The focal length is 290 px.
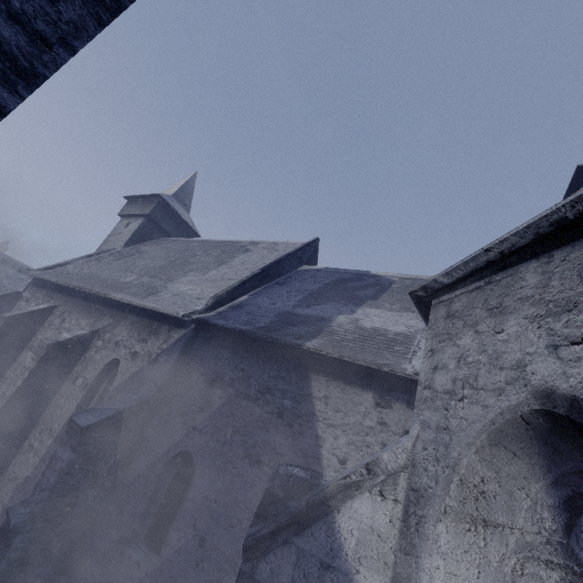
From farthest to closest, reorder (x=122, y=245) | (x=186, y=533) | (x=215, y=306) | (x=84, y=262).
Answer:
(x=122, y=245), (x=84, y=262), (x=215, y=306), (x=186, y=533)

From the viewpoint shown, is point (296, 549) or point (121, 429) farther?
point (121, 429)

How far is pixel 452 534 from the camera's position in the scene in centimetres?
190

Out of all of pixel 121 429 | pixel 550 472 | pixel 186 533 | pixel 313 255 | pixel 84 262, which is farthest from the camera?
pixel 84 262

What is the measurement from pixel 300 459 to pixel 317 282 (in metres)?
6.33

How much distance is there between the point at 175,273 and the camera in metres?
12.5

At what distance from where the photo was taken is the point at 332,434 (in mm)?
5727

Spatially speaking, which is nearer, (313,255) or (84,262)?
(313,255)

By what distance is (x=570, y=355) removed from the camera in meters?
1.62

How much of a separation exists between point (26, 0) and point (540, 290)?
409 cm

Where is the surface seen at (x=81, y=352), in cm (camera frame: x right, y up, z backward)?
(-724, -209, -1005)

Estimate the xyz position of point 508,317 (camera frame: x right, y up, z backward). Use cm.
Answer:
(158, -19, -212)

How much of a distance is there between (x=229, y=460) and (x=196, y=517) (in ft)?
3.99

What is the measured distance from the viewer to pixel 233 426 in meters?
6.71

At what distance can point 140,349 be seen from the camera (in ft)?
29.3

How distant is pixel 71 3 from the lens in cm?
225

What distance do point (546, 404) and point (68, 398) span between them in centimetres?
1169

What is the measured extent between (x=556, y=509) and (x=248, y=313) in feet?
24.7

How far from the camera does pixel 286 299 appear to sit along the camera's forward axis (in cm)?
953

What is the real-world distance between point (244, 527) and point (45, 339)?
346 inches

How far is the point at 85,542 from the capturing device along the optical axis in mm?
6707

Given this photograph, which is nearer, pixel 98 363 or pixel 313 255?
pixel 98 363

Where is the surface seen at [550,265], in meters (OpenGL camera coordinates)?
(1.76, 0.18, -1.98)
